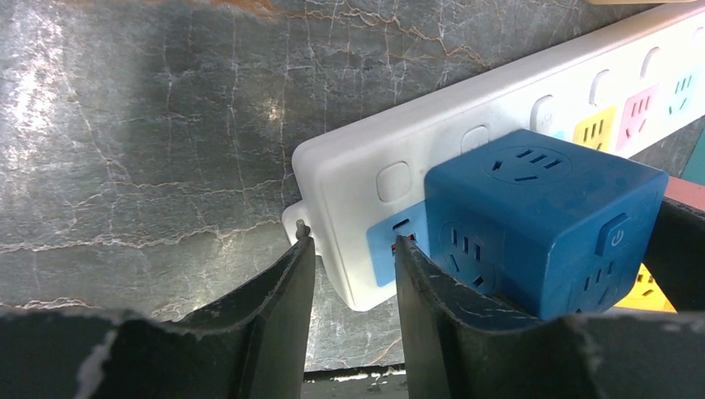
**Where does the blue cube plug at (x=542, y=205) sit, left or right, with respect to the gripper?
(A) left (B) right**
(B) right

